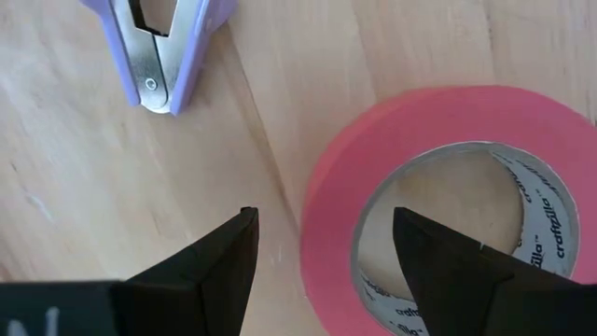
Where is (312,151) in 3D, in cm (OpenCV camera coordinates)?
(0.5, -0.8, 12.7)

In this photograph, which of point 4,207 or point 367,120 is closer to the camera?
point 367,120

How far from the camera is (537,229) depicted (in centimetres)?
12.3

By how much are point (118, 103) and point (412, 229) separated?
0.12 meters

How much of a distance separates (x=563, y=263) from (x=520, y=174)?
0.04 m

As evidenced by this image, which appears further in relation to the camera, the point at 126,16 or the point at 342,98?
the point at 342,98

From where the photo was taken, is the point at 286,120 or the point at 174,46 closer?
the point at 174,46

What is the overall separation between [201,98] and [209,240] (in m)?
0.07

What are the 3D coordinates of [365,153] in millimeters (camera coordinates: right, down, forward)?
(22, -6, 104)

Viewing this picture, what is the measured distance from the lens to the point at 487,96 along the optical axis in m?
0.10

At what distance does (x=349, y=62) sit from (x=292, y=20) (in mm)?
27

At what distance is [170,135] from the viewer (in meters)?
0.12

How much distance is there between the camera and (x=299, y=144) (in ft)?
0.41

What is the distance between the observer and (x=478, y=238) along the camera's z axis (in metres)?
0.14

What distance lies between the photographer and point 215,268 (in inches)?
2.60

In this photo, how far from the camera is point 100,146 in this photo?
126 millimetres

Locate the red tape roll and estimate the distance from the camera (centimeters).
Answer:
(458, 202), 13.2 centimeters

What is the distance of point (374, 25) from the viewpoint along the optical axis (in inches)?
4.55
